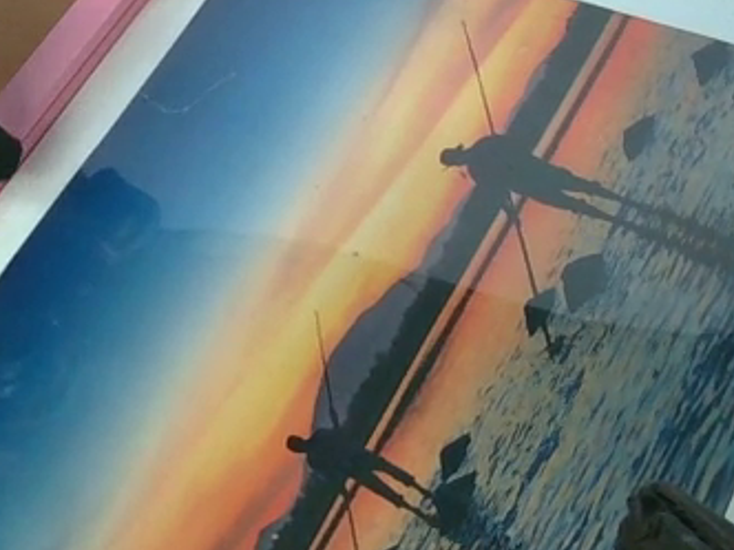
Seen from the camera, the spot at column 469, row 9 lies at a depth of 346mm.
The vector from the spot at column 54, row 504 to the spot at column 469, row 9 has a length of 242mm.
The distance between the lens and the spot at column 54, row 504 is 285mm.
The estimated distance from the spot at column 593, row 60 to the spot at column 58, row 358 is 226mm.
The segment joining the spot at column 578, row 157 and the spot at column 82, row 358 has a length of 190mm.
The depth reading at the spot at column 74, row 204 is 332mm.
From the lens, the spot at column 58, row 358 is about 306mm away.
